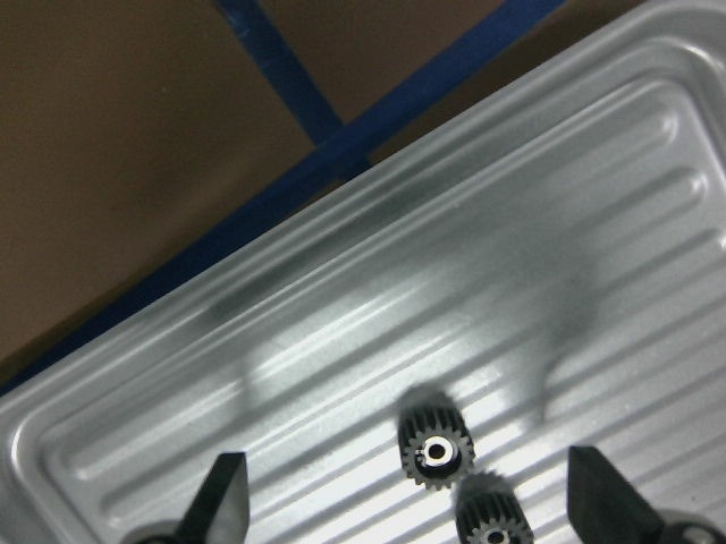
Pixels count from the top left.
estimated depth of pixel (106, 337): 15.4 centimeters.
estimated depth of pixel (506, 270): 15.5 centimeters.
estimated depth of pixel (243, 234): 15.4 centimeters.
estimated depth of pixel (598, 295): 15.6 centimeters.
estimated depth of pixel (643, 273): 15.5 centimeters.
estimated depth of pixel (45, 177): 15.2 centimeters.
